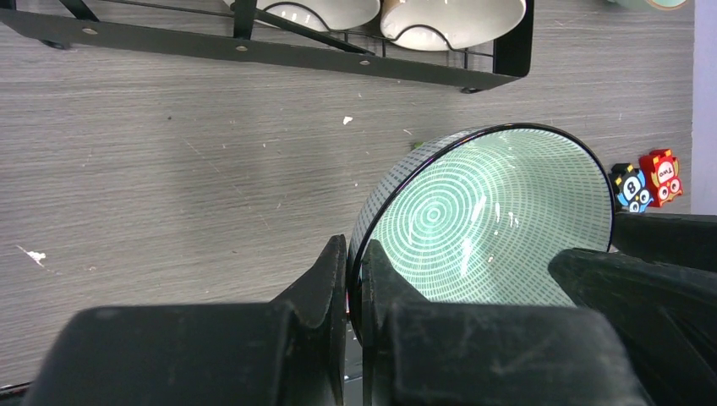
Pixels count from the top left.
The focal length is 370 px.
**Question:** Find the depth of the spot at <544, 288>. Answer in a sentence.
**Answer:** The spot at <544, 288> lies at roughly 0.17 m from the camera.

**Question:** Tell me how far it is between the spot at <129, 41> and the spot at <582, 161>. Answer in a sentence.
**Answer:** The real-world distance between the spot at <129, 41> and the spot at <582, 161> is approximately 0.29 m.

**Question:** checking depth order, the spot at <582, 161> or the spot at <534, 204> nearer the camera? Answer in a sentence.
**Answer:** Between the spot at <582, 161> and the spot at <534, 204>, the one more in the foreground is the spot at <582, 161>.

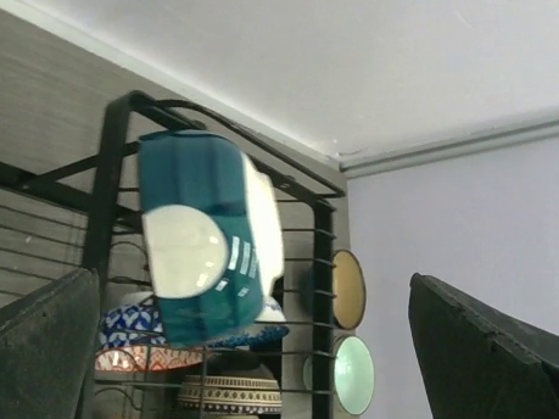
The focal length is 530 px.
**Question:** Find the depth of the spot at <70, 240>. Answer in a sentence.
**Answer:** The spot at <70, 240> lies at roughly 0.48 m from the camera.

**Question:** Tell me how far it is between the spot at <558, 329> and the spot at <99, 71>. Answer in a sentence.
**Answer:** The real-world distance between the spot at <558, 329> and the spot at <99, 71> is approximately 0.74 m.

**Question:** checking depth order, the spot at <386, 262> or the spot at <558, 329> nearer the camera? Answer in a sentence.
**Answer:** Between the spot at <386, 262> and the spot at <558, 329>, the one more in the foreground is the spot at <558, 329>.

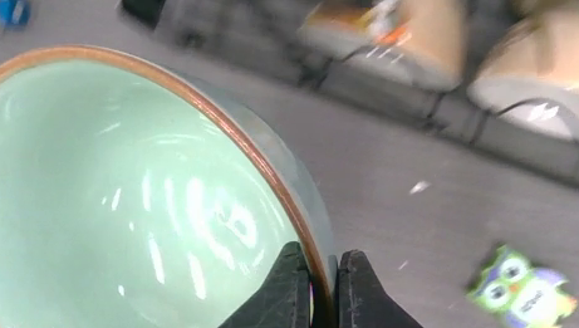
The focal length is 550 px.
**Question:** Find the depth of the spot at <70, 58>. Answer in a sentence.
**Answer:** The spot at <70, 58> lies at roughly 0.13 m from the camera.

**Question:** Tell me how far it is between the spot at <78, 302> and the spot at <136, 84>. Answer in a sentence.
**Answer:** The real-world distance between the spot at <78, 302> and the spot at <136, 84> is approximately 0.08 m.

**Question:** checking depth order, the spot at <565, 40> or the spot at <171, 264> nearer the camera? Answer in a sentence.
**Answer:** Between the spot at <565, 40> and the spot at <171, 264>, the one more in the foreground is the spot at <171, 264>.

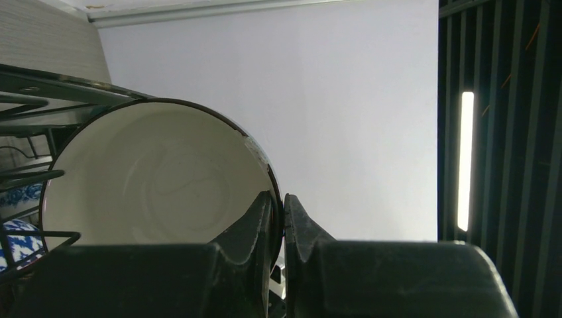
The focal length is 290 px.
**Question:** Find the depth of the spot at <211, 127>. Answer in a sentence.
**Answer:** The spot at <211, 127> lies at roughly 0.15 m from the camera.

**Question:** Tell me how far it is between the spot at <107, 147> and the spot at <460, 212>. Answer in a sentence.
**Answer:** The real-world distance between the spot at <107, 147> and the spot at <460, 212> is approximately 3.11 m.

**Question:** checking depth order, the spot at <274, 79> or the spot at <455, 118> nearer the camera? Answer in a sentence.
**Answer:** Between the spot at <274, 79> and the spot at <455, 118>, the one more in the foreground is the spot at <274, 79>.

